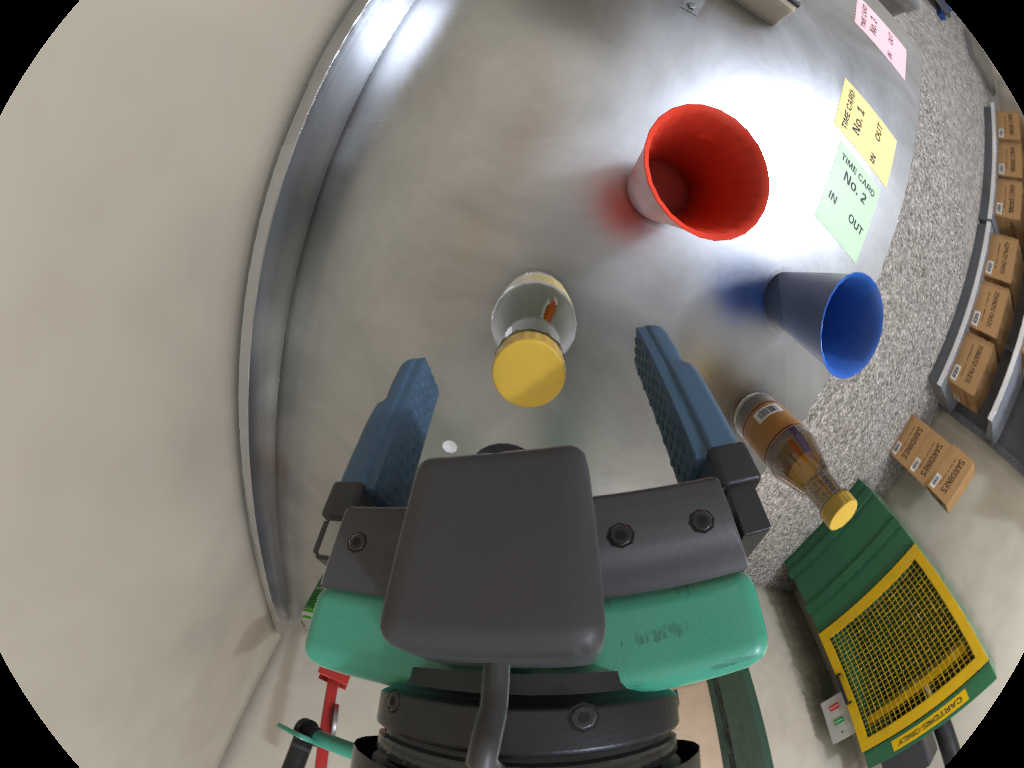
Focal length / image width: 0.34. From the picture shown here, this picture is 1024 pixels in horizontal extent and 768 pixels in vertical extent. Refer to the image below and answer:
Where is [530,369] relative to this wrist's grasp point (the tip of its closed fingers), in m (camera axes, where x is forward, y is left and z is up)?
(0.010, 0.000, -0.003)

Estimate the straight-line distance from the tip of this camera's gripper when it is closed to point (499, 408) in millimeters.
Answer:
214

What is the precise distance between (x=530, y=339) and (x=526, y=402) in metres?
0.027

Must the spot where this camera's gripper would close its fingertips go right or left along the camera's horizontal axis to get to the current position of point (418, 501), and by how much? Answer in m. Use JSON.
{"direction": "left", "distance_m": 0.020}

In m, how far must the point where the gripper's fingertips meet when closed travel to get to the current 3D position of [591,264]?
0.185

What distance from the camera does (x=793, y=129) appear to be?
0.194m

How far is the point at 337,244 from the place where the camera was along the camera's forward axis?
0.933 ft

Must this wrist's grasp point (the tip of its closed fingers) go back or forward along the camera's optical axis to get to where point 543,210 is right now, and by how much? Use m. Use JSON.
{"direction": "forward", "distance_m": 0.135}

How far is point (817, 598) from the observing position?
1.226 m

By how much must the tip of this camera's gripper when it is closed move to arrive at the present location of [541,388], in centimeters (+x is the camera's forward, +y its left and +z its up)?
(1.3, -0.5, -1.0)

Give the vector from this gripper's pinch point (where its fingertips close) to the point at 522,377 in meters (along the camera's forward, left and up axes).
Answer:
(0.012, 0.003, -0.006)

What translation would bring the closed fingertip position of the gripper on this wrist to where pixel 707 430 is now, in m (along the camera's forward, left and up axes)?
(-0.054, -0.039, -0.019)

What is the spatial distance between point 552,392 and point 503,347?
0.088 ft

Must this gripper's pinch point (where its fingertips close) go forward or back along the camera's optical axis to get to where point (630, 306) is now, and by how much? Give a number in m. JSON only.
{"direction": "forward", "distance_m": 0.160}

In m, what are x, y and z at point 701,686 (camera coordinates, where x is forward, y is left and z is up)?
(1.990, -1.735, -2.769)

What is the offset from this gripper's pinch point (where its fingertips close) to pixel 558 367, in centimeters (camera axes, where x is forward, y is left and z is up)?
(0.9, -1.1, -0.2)

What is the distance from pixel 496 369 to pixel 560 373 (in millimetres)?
25

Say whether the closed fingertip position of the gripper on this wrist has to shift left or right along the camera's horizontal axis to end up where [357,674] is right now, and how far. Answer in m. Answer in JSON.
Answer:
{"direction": "left", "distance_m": 0.032}

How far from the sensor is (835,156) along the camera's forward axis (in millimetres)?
192

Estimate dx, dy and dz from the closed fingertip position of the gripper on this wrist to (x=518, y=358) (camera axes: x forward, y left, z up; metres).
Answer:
(0.009, 0.005, 0.002)
